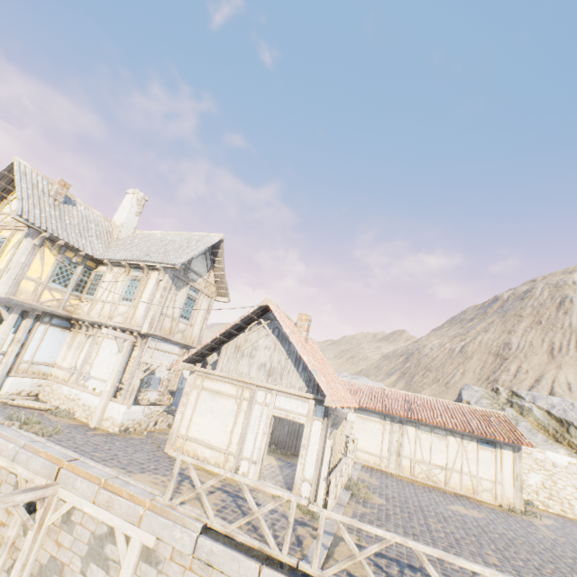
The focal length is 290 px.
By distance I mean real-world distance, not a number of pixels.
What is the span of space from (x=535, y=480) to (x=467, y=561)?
17.1 m

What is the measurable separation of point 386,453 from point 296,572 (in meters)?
12.7

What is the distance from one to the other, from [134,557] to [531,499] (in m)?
20.5

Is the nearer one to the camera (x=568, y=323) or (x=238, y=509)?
(x=238, y=509)

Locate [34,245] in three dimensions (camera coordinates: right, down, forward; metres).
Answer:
(-10.70, -1.81, 12.16)

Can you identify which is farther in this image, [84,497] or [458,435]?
[458,435]

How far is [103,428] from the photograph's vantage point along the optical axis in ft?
38.0

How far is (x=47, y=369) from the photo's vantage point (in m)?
13.6

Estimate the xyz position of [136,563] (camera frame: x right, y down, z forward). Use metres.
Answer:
(-3.23, 5.85, 6.13)

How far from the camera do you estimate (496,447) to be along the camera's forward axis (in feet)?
48.9

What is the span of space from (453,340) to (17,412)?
245 feet

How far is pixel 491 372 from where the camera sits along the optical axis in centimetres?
4819

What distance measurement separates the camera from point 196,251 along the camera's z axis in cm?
1391

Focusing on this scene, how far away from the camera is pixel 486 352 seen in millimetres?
54906

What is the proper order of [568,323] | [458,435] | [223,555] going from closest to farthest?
[223,555] < [458,435] < [568,323]

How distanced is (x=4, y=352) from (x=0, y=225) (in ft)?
18.2

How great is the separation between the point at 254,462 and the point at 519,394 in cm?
2582

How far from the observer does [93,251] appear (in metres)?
14.3

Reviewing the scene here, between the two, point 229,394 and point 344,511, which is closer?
point 344,511

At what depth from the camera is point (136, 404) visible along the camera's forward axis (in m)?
12.5

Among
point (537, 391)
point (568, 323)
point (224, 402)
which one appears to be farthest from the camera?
point (568, 323)

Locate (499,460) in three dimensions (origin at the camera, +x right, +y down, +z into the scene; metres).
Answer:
(10.77, 8.75, 14.70)

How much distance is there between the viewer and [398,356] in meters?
77.9
